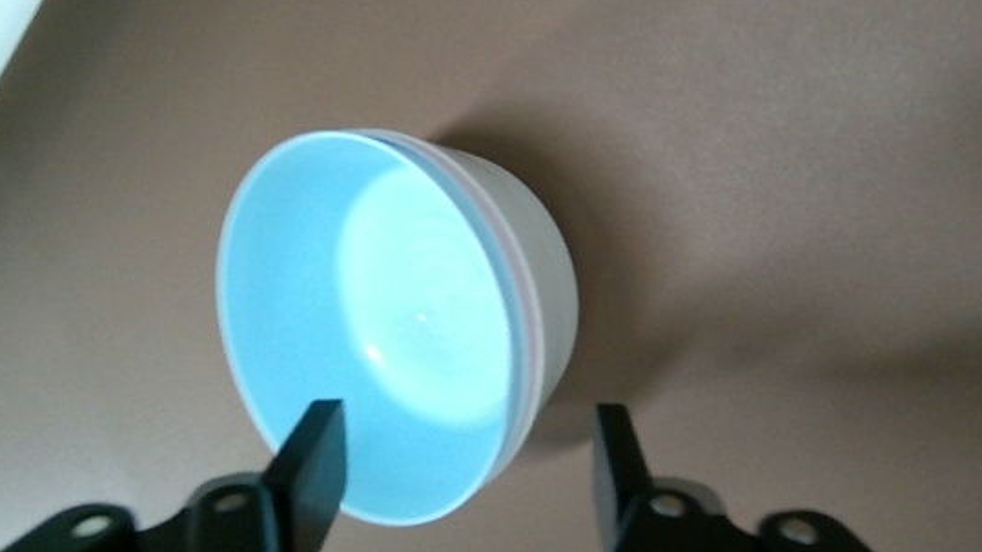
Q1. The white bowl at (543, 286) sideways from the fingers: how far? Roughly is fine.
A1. Right by 2 centimeters

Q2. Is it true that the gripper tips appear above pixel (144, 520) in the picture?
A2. Yes

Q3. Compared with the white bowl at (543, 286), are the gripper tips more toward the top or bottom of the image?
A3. Bottom

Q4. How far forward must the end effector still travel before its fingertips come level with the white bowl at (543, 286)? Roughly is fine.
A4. 5 centimeters

